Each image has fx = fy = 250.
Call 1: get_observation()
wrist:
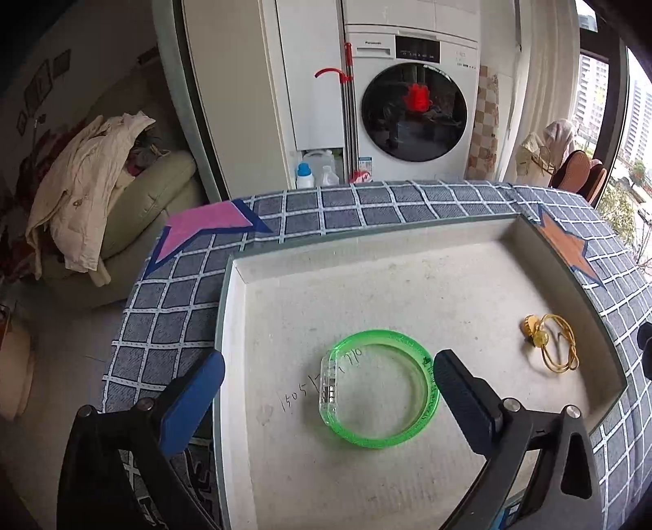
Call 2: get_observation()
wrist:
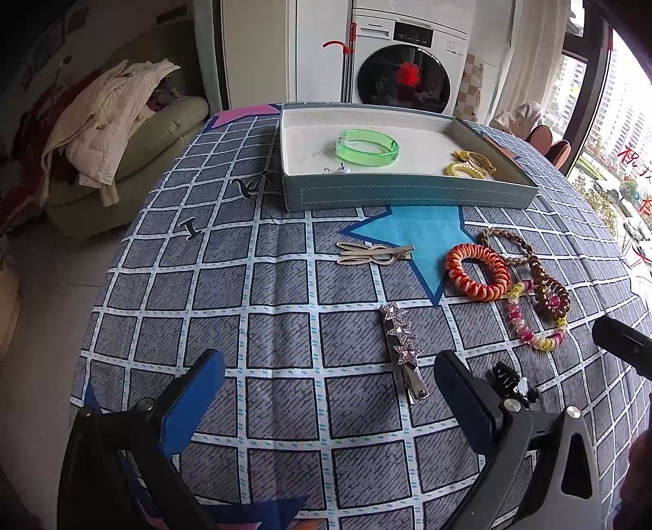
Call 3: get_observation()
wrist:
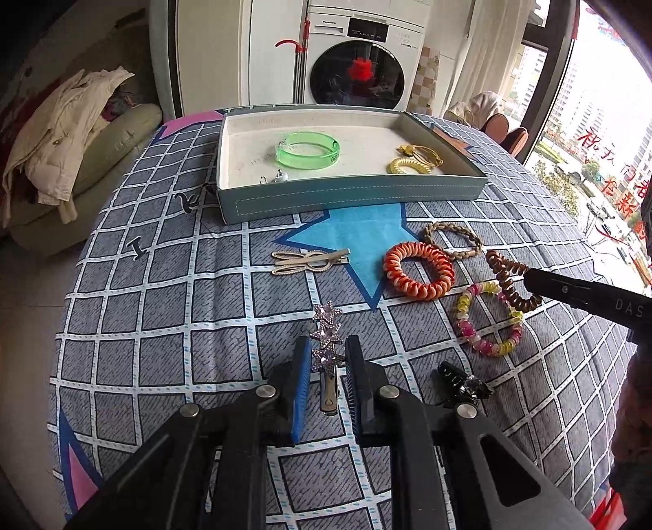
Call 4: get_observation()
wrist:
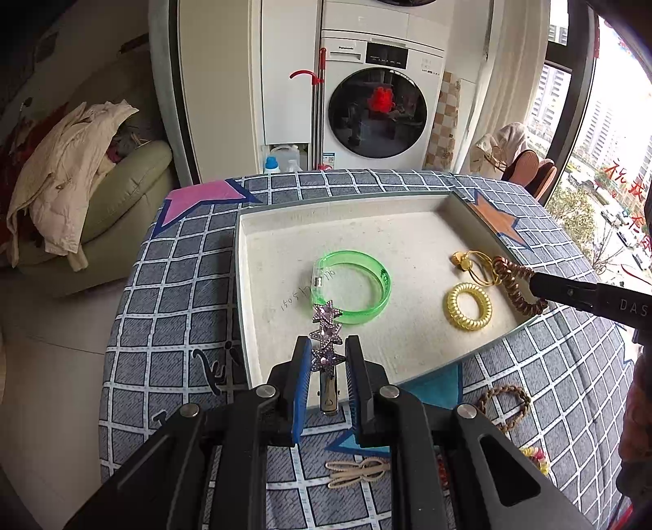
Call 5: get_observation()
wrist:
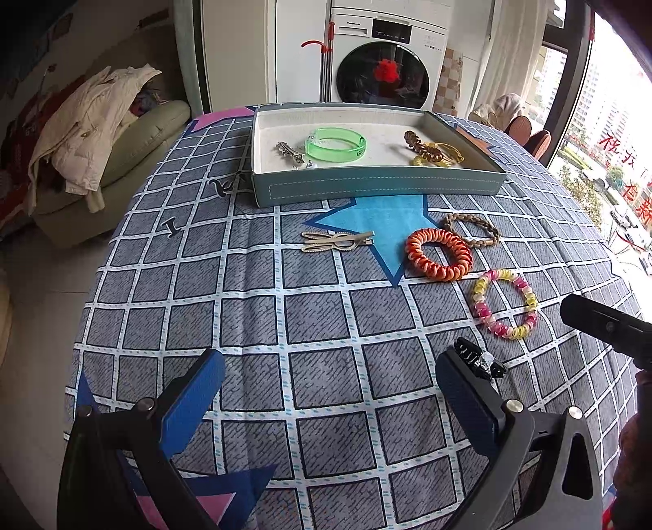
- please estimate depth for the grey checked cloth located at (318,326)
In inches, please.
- 5.9 inches
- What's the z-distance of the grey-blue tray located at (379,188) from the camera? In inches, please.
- 8.8 inches
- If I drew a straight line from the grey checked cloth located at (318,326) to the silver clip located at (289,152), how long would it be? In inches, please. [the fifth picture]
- 8.1 inches
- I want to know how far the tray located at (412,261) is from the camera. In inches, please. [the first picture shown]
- 8.4 inches
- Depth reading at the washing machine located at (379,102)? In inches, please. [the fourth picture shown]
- 37.5 inches
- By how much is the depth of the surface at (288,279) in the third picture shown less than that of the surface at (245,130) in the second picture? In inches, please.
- 6.1 inches
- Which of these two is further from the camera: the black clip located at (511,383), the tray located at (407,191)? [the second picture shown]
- the tray
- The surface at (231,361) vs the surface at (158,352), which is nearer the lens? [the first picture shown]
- the surface at (231,361)
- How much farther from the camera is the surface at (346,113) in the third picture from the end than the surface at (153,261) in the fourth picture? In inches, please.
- 2.9 inches
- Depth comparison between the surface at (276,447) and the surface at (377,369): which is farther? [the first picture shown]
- the surface at (377,369)
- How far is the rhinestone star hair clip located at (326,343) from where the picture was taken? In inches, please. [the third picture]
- 5.0 inches
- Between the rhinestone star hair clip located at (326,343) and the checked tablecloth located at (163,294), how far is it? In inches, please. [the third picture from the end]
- 4.8 inches
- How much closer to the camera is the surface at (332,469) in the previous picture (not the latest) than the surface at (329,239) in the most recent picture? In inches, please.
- 2.1 inches
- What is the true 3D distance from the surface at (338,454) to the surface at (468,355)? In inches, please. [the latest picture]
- 3.8 inches
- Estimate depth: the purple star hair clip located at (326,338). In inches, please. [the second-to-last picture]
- 5.0 inches
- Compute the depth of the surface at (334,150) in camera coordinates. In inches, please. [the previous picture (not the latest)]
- 45.1 inches
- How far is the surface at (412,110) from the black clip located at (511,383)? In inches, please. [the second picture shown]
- 15.2 inches
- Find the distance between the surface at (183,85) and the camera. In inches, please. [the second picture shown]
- 29.4 inches
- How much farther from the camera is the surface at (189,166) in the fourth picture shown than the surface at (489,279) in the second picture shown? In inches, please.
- 27.3 inches
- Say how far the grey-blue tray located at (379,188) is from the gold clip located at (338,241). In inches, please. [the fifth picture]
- 3.0 inches
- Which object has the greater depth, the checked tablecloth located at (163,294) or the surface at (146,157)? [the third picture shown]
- the surface at (146,157)
